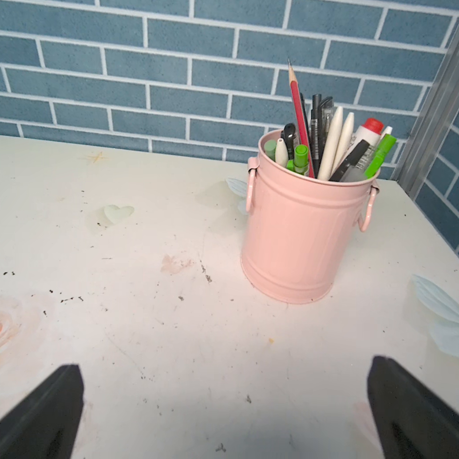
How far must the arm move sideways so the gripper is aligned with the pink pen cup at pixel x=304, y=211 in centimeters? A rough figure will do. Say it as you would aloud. Right: six centimetres
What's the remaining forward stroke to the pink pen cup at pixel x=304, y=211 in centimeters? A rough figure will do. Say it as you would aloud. Fourteen centimetres
